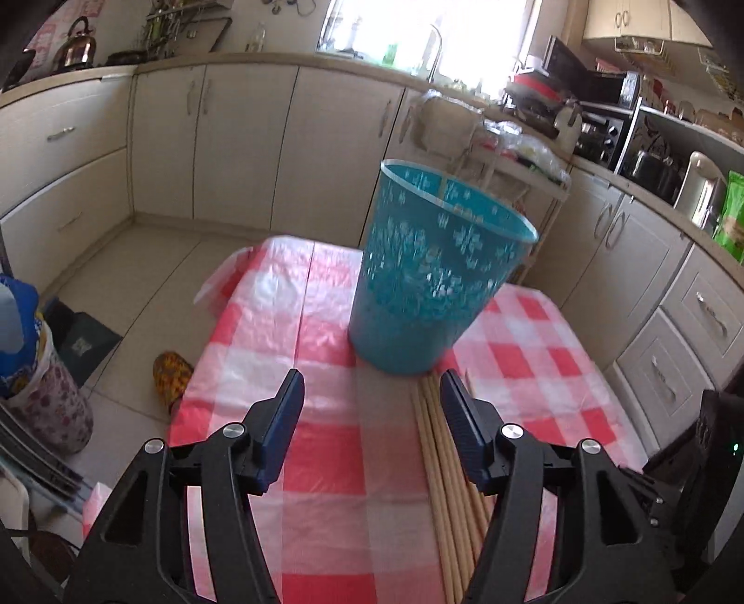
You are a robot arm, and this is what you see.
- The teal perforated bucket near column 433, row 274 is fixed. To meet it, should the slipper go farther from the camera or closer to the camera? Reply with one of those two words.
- Closer
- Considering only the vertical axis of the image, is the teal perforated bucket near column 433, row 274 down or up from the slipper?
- Up
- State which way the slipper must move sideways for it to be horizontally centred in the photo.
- Right
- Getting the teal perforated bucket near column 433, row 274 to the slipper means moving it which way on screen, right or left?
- Left
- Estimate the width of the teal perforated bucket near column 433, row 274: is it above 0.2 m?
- No
